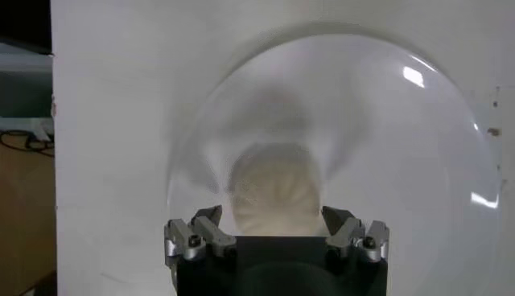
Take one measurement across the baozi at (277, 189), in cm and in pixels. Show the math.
Actual size ≈ 8.8 cm
Opposite edges: (228, 189), (319, 189)
Apparent size = 319 - 228 = 91 px
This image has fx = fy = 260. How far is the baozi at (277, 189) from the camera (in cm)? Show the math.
Depth = focal length * actual size / apparent size = 260 * 8.8 / 91 = 25.1 cm
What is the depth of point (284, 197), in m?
0.26
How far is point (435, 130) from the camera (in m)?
0.26
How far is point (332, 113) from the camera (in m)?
0.26
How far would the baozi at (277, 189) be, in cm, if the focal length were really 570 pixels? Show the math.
Depth = focal length * actual size / apparent size = 570 * 8.8 / 91 = 55.1 cm
